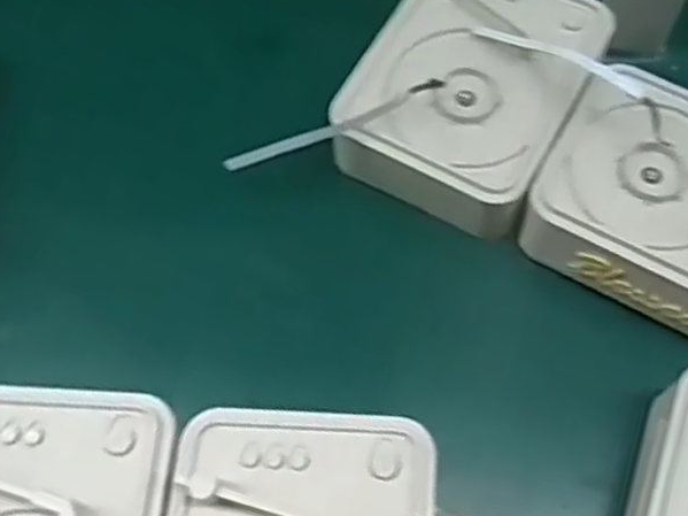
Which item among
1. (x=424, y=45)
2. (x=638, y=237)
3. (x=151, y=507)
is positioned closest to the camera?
(x=151, y=507)

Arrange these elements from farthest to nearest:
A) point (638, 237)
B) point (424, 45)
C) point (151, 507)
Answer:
point (424, 45) → point (638, 237) → point (151, 507)

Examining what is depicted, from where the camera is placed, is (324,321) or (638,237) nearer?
(638,237)

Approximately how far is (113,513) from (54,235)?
0.16m

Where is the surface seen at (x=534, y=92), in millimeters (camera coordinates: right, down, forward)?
(89, -77, 379)

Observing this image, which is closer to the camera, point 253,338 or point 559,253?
point 559,253

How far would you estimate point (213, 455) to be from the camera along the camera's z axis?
1.040 feet

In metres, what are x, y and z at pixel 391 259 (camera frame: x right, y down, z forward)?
(0.025, 0.001, 0.424)

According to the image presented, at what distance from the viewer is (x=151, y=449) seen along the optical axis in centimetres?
31.8

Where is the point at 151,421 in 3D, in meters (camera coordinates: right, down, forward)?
(-0.072, 0.061, 0.321)

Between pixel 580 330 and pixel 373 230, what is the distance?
11.6cm

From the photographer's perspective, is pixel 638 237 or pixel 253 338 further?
pixel 253 338

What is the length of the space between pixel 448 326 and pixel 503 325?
28 mm

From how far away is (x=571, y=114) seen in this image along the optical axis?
0.37 m

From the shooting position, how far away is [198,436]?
0.32 metres

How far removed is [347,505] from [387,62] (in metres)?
0.20

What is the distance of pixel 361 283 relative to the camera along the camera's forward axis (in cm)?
42.4

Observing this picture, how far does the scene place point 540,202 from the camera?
357 mm

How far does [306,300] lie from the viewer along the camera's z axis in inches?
16.74

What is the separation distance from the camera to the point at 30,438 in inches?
12.70

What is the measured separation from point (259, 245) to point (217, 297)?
0.110ft

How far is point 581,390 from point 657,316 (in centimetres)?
4.8

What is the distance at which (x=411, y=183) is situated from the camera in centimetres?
38.5
